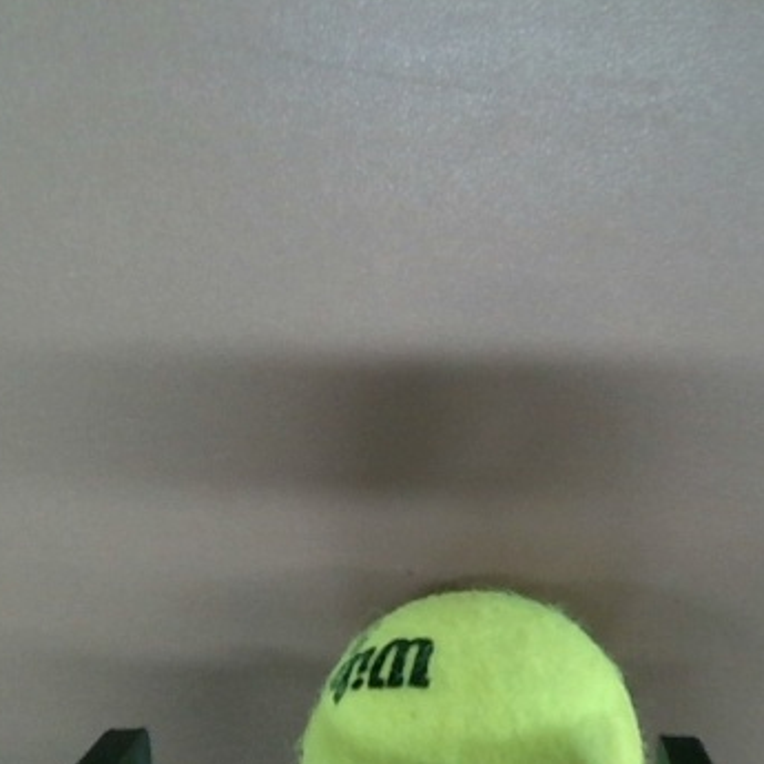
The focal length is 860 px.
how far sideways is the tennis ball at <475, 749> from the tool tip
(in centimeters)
right 1.2 cm
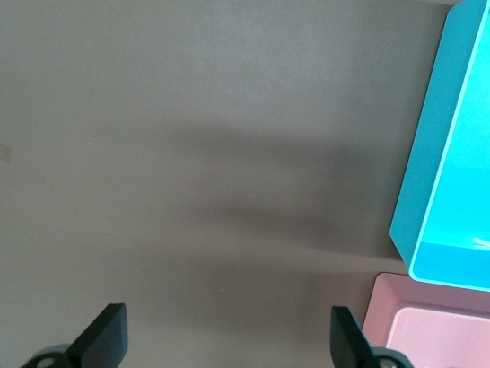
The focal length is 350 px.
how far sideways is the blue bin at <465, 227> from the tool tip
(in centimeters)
right 30.7 cm
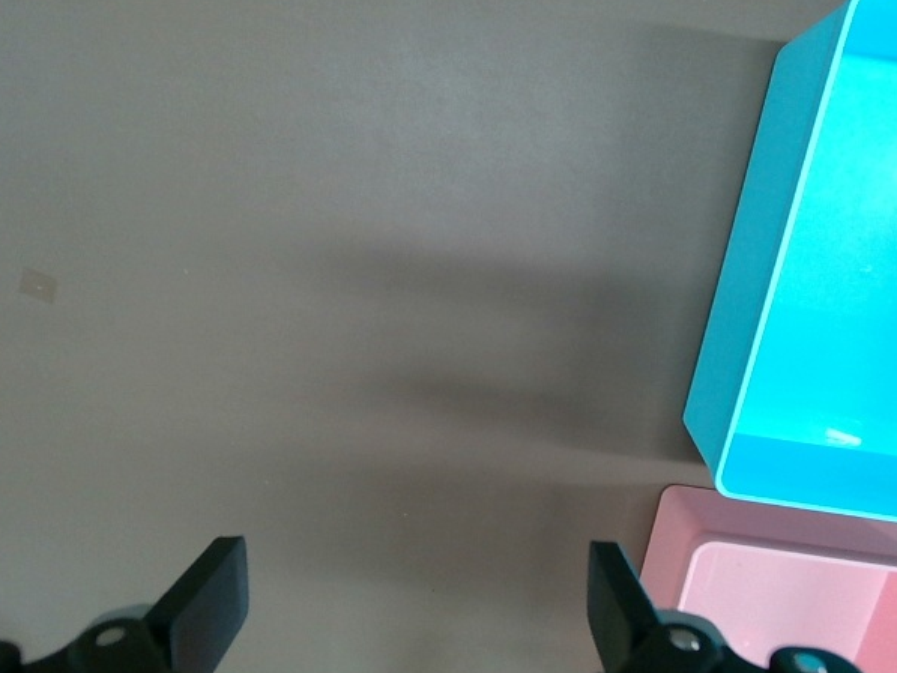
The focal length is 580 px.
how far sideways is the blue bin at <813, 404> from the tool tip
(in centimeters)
right 30.9 cm
